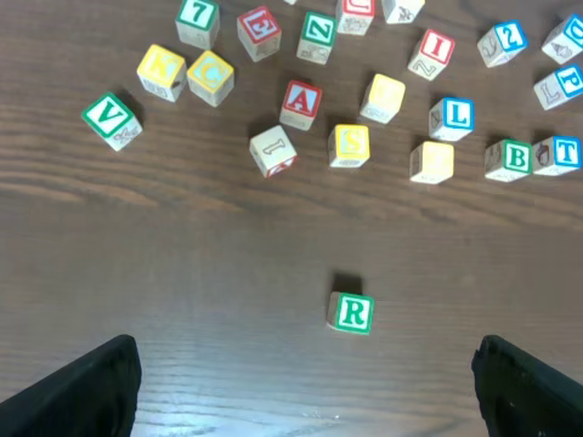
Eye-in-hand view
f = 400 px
Swiping on a touchscreen showing this image from the block at x=111, y=119 straight over to the yellow cube at x=431, y=158, would the swipe go right or left?
right

If the photo were cut vertically halfway between the yellow cube at x=431, y=158 and the block at x=111, y=119, would the block at x=111, y=119 be on the left or right piece?
left

